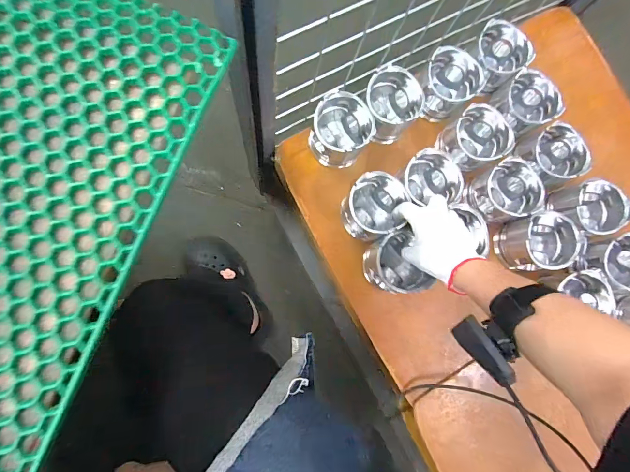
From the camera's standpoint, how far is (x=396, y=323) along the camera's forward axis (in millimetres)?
584

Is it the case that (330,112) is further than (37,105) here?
Yes

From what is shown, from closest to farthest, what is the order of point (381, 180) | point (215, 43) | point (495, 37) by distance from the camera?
point (215, 43) → point (381, 180) → point (495, 37)

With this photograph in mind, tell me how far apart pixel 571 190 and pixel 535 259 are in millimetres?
150

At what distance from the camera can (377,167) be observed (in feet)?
2.086

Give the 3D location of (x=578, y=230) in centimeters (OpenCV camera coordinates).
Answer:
(40.6, -0.9, 55.4)

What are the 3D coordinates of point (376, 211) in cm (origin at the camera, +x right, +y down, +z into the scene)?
(9.8, -4.0, 57.9)

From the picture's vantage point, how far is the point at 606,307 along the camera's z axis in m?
0.545

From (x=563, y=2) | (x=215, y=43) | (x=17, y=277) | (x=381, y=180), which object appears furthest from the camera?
(x=563, y=2)

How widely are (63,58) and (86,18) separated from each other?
2.5 centimetres

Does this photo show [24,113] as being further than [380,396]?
No

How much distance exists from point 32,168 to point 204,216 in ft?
2.139

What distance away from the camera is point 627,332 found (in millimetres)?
262

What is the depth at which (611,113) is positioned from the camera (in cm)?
68.3

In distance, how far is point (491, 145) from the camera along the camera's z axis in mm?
603

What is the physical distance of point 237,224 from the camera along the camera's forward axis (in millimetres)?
850

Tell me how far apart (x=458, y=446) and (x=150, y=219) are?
589 millimetres

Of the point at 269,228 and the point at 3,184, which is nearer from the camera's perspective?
the point at 3,184

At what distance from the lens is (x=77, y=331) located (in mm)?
175

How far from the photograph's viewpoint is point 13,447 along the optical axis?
0.164 meters

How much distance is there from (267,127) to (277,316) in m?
0.494

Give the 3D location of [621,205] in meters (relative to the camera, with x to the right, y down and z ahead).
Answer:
(0.491, -0.048, 0.577)

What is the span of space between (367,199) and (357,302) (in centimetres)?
16.6
